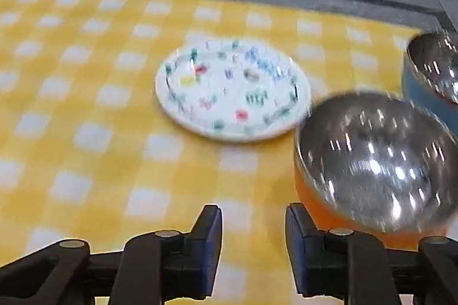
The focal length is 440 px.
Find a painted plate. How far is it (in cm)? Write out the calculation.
Position in the image: (230, 91)
Opposite edges: (155, 90), (310, 90)
Size in the image = 310 - 155 = 155 px
True size ≈ 14.3 cm
Distance = focal length * true size / size in the image = 440 * 14.3 / 155 = 40.6 cm
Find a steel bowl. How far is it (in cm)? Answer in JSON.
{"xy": [451, 75], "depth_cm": 40.5}
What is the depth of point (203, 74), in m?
0.42
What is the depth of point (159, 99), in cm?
39.3
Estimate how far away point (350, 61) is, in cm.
47.3
